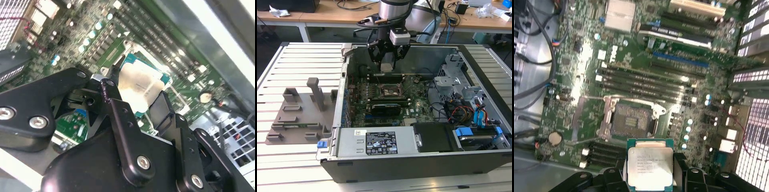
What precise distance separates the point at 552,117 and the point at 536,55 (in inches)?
4.20

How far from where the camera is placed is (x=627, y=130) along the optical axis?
25.6cm

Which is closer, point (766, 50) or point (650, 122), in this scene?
point (766, 50)

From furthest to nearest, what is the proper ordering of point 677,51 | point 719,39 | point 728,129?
point 719,39
point 728,129
point 677,51

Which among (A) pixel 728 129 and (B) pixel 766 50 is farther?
(A) pixel 728 129

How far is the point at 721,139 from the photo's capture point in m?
0.238

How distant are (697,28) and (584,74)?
0.196 meters

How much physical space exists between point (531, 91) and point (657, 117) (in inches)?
7.23

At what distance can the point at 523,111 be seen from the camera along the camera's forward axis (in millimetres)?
266

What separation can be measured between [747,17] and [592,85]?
10.70 inches

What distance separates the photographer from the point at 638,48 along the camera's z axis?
253 millimetres

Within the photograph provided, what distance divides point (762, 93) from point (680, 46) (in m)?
0.128

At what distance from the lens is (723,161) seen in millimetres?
256

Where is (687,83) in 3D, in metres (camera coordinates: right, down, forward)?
(0.075, -0.024, 0.255)

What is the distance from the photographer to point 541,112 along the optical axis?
0.875 ft

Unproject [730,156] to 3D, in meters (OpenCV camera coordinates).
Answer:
(0.140, 0.091, 0.244)

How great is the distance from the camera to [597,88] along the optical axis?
254mm

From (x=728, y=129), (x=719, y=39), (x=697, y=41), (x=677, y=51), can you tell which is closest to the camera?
(x=697, y=41)

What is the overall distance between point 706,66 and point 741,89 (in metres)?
0.064

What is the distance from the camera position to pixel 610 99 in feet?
0.814

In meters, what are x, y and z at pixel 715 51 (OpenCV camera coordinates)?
(0.089, -0.055, 0.187)

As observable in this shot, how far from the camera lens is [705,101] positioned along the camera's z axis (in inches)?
10.14

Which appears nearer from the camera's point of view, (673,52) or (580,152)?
(673,52)
